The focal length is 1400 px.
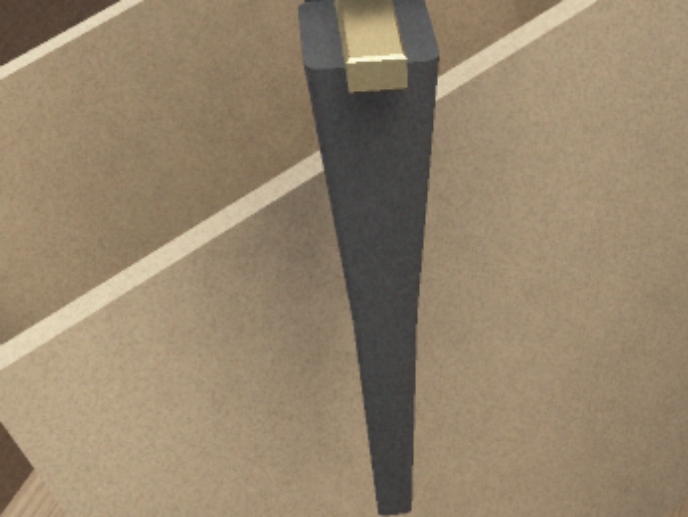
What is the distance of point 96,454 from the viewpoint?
42.2 centimetres

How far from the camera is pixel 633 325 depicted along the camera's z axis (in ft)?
1.666

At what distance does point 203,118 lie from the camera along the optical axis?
609 mm

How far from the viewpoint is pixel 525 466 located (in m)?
0.509

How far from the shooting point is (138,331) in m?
0.413

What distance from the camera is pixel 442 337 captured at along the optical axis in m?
0.467

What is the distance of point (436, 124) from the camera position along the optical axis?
434 mm

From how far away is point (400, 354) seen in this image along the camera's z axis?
0.906 feet

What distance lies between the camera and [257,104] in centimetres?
61.9
